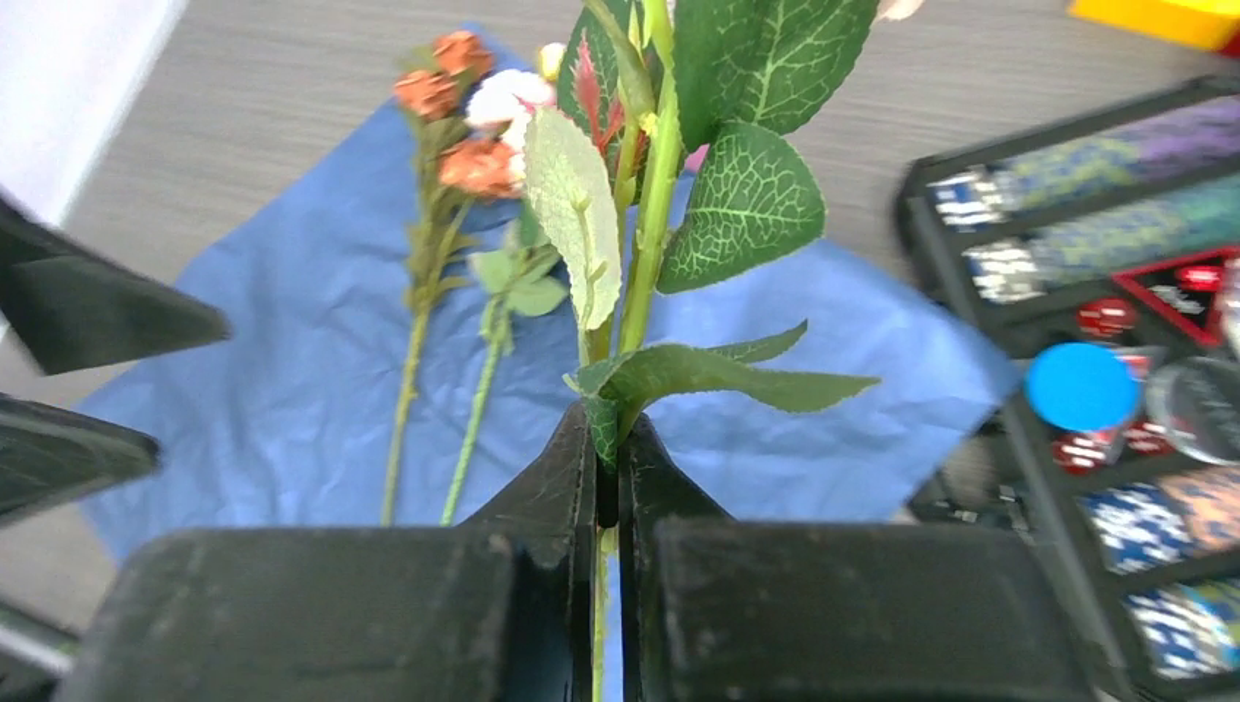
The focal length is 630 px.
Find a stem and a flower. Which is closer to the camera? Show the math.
Stem: pixel (497, 342), depth ≈ 46.5 cm
Flower: pixel (462, 57), depth ≈ 53.0 cm
Depths: 46.5 < 53.0
Closer to the camera: stem
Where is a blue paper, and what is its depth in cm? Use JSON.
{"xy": [265, 408], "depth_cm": 49.5}
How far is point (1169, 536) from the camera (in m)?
0.32
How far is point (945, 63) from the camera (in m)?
0.48
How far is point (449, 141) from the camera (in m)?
0.50
